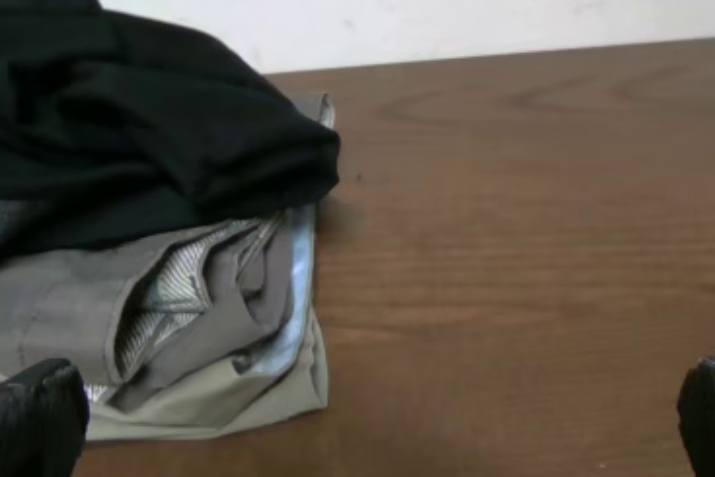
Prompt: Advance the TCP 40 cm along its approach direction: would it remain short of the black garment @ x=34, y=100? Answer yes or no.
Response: No

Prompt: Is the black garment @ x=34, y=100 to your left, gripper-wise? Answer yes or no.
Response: Yes

